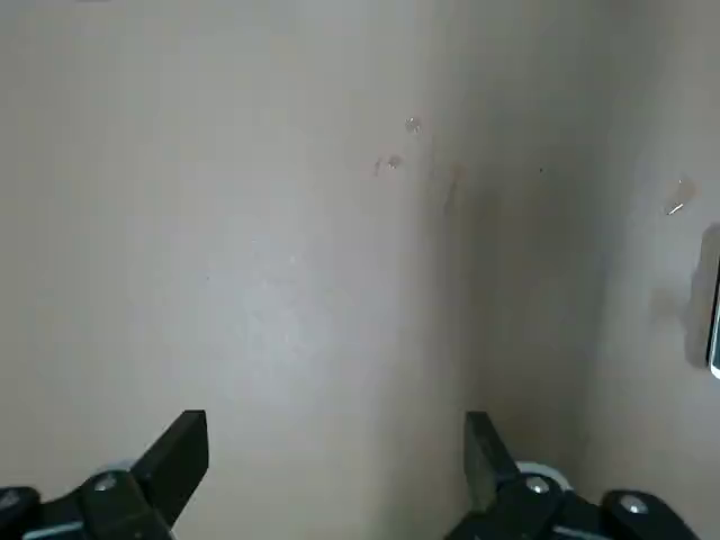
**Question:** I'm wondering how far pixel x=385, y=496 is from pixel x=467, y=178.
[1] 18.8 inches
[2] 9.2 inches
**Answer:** 1

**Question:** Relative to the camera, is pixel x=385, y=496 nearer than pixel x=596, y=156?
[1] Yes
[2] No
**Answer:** 2

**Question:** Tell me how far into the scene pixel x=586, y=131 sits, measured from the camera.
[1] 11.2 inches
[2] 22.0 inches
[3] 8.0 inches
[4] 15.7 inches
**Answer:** 2

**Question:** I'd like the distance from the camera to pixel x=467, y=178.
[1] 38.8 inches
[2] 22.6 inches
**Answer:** 2

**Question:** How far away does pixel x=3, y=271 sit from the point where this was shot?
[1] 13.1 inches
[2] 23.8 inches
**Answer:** 2

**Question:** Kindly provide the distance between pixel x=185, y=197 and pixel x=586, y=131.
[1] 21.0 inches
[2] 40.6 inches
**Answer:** 1

